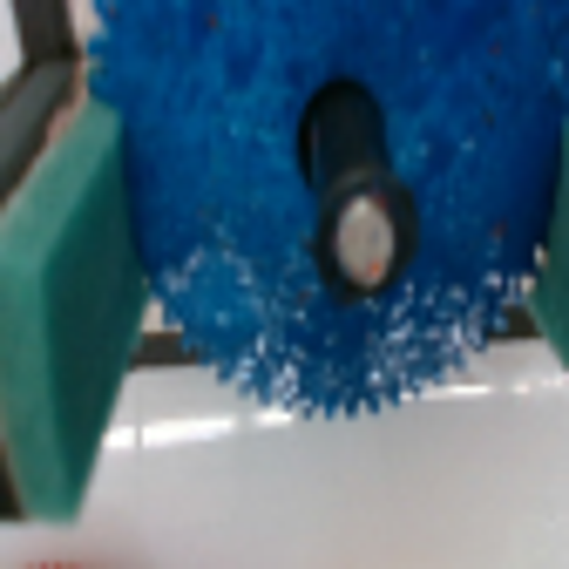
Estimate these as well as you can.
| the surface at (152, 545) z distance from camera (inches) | 15.1 |
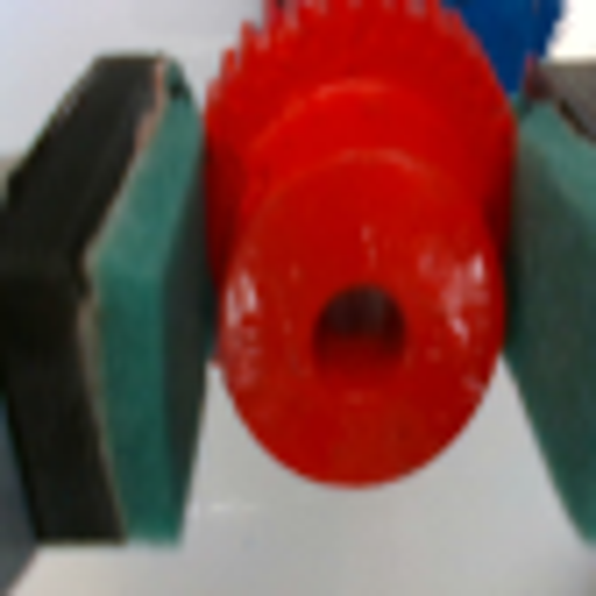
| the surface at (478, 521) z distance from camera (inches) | 14.9 |
